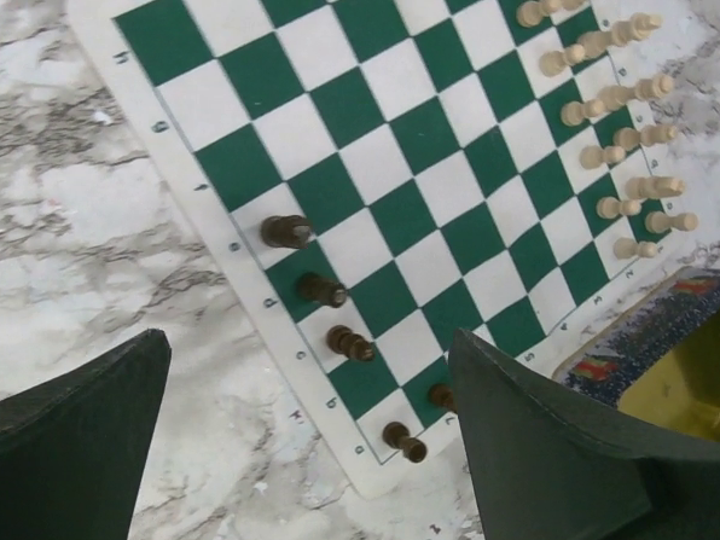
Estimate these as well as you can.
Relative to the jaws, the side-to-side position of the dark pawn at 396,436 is 49 mm right.
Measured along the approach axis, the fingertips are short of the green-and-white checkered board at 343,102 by 192 mm.
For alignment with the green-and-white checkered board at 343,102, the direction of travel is right.
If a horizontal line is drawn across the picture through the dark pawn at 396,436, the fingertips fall above it.
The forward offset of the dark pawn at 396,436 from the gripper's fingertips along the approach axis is 53 mm.
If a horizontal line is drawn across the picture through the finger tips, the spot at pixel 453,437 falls below it.
